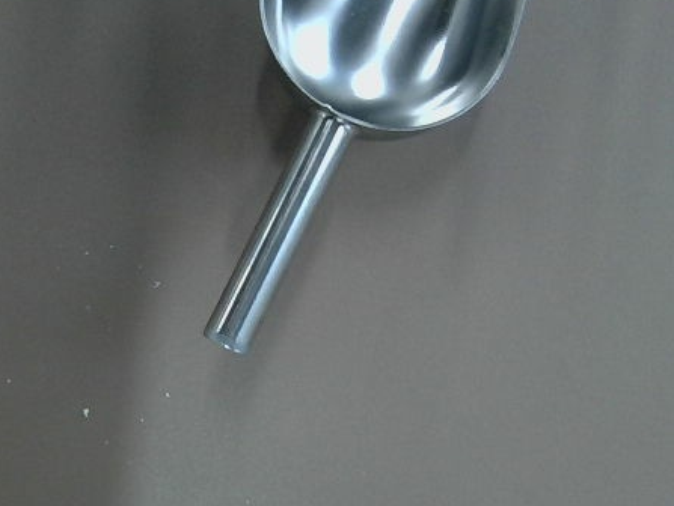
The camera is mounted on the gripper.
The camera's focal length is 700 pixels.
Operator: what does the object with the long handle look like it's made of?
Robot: shiny metal, probably stainless steel
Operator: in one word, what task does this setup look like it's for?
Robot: scooping
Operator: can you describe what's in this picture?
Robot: a shiny metal scoop lies on a plain grey-brown surface, with its bowl partly cut off at the top of the view and its handle pointing down to the left. a few small pale crumbs or specks are scattered on the left side. nothing else is on the surface.
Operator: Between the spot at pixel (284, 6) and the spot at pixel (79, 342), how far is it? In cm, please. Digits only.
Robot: 16.6
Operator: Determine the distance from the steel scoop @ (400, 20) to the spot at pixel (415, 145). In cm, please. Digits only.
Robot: 5.3
